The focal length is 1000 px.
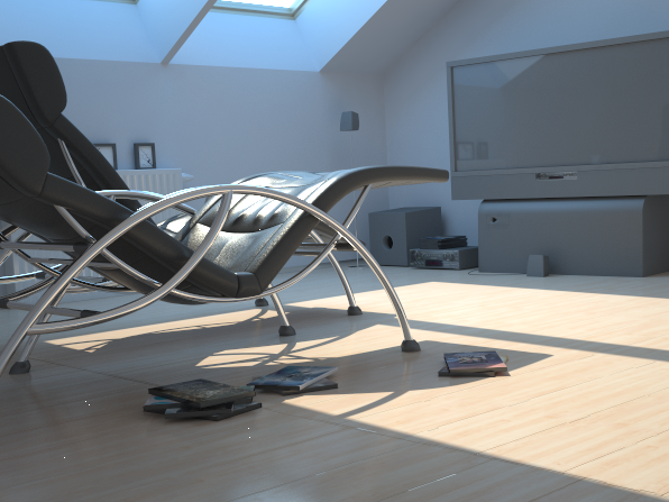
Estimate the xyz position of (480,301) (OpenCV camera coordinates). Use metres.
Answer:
(0.77, 0.27, 5.19)

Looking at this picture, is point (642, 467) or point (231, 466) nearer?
point (642, 467)

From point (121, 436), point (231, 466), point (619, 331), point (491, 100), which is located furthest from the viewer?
point (491, 100)

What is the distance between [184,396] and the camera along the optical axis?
2.92 meters

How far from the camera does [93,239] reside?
300 centimetres

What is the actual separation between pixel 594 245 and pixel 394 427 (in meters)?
3.80

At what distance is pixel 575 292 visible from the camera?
17.6 feet

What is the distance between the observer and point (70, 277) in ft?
9.46

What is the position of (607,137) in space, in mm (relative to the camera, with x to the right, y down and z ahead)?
(1682, -698, 6065)

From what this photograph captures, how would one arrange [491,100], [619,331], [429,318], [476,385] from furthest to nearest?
1. [491,100]
2. [429,318]
3. [619,331]
4. [476,385]

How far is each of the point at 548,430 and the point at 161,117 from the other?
15.6 feet

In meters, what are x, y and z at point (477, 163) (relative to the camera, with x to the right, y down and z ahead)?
(0.98, -0.60, 6.76)

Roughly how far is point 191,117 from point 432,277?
1.99 metres

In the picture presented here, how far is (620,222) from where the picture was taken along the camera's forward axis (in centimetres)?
600

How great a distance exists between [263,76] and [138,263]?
13.9ft

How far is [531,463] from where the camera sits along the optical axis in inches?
88.6

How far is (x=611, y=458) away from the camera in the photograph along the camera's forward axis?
2.25 m

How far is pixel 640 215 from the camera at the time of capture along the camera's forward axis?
19.4 ft

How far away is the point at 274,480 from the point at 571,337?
2002mm

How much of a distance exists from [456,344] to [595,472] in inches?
69.6

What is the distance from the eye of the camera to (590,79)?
6.11 m

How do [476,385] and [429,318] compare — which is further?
[429,318]

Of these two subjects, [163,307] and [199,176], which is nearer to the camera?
[163,307]
